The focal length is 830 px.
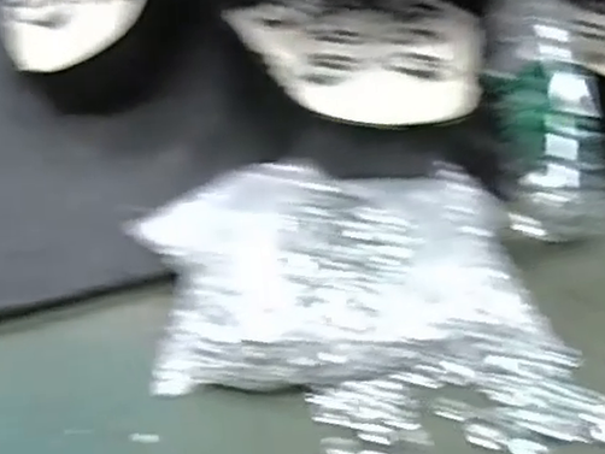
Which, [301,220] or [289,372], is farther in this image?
[301,220]

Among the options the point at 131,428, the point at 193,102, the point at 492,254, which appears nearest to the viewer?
the point at 131,428

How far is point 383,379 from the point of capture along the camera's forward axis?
0.526m

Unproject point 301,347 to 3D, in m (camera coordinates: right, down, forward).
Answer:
(-0.001, 0.074, 0.513)

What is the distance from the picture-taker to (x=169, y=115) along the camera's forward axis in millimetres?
700

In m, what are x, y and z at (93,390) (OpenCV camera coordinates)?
(-0.132, 0.104, 0.516)

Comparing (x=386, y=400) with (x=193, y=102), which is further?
(x=193, y=102)

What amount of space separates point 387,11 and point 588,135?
0.569 ft

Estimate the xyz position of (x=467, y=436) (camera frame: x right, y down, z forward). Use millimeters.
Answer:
(97, 125, 502)

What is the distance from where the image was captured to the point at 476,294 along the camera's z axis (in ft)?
1.799

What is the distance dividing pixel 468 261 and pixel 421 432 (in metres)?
0.119

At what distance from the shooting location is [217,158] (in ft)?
2.177

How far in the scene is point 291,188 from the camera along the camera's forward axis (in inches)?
22.59

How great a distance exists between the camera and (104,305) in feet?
1.867

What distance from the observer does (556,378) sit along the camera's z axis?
1.748 ft

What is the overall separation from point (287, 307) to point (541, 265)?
0.713 feet

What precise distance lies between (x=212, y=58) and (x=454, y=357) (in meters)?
0.334

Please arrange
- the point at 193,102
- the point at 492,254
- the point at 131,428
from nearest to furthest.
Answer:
the point at 131,428, the point at 492,254, the point at 193,102

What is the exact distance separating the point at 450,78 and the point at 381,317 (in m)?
0.203

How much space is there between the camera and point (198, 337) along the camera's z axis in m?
0.516

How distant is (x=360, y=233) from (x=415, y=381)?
111mm

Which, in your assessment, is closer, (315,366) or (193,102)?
(315,366)

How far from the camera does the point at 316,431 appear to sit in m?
0.497
